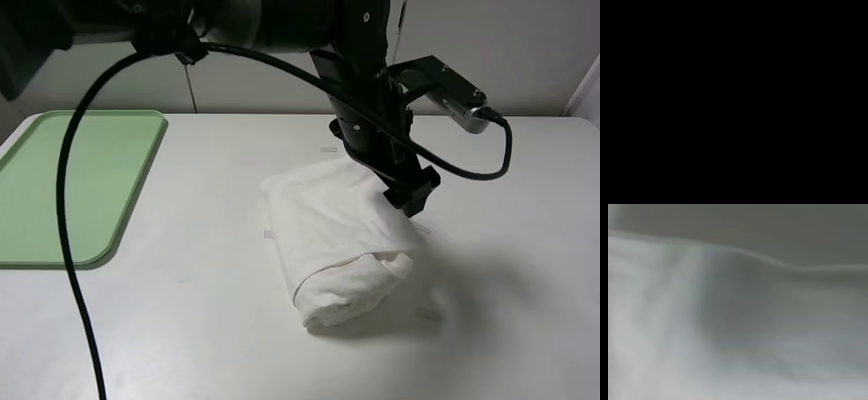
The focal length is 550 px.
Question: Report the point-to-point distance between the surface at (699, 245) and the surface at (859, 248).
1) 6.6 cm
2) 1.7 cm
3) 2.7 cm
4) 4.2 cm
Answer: 1

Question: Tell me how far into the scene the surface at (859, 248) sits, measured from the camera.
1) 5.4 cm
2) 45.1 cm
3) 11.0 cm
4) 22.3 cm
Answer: 4

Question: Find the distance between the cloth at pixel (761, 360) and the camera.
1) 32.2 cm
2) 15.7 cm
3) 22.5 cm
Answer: 3

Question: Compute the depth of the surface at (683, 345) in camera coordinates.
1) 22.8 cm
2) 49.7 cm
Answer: 1

